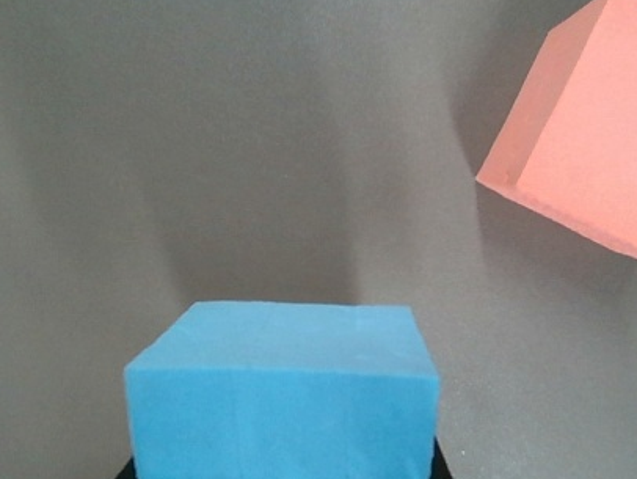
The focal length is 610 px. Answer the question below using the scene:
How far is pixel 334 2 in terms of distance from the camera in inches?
8.90

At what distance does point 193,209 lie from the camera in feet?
0.779

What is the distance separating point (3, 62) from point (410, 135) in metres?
0.159

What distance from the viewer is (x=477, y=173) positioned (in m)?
0.229

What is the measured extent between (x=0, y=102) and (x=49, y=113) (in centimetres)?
2.0

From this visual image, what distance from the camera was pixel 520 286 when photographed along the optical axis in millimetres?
233

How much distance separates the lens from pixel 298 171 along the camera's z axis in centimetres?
23.3

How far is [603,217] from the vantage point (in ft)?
0.556

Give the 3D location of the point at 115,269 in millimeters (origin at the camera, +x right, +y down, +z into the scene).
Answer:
(-80, 12, 242)

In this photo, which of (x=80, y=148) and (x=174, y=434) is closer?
(x=174, y=434)

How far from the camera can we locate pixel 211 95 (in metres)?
0.233

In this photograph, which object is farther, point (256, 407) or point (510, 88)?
point (510, 88)

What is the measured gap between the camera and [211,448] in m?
0.118

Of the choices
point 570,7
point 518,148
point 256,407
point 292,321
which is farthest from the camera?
point 570,7

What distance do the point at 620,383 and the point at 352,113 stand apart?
5.83 inches

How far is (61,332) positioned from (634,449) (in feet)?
0.767

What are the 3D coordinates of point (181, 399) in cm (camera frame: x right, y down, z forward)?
(-2.6, 3.1, 11.6)

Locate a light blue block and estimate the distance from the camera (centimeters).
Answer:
(281,440), 11.7 centimeters
